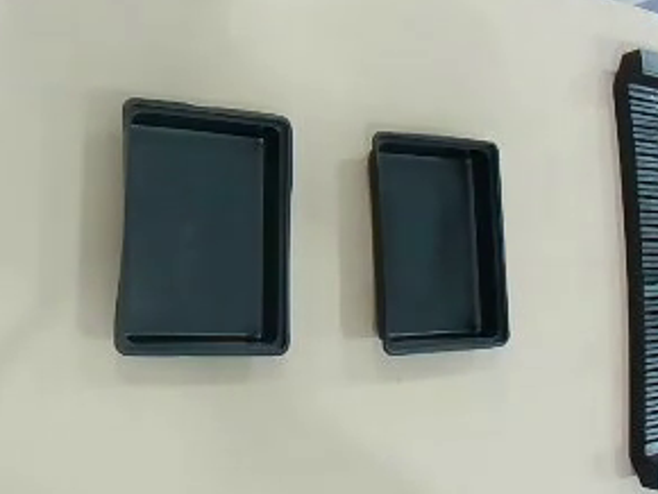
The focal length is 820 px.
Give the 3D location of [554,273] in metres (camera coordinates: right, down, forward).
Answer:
(0.230, 0.024, 0.813)

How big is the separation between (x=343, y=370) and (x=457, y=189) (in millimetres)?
205

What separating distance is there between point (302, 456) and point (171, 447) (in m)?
0.12

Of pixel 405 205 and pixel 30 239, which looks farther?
pixel 405 205

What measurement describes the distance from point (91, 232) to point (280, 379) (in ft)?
0.64

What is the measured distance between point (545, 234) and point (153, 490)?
458 mm

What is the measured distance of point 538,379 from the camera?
0.79 m

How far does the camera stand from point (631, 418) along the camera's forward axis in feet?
2.80

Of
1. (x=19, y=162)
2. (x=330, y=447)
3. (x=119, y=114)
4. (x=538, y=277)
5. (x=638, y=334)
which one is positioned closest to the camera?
(x=19, y=162)

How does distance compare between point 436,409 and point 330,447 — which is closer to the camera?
point 330,447

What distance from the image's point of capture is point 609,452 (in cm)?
84.0

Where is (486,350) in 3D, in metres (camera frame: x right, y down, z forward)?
(0.151, 0.097, 0.766)

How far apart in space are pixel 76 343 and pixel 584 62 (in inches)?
24.02

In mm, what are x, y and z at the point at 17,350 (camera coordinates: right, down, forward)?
(-226, 74, 561)

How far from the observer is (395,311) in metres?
0.72

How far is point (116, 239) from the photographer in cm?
60.4

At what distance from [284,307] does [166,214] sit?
0.12 metres

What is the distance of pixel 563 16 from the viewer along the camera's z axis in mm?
852

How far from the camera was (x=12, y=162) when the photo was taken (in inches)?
22.38

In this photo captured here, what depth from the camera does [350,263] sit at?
0.70m

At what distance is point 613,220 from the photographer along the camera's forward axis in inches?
33.97

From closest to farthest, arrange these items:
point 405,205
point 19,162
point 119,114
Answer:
point 19,162
point 119,114
point 405,205

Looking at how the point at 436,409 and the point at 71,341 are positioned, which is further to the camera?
the point at 436,409
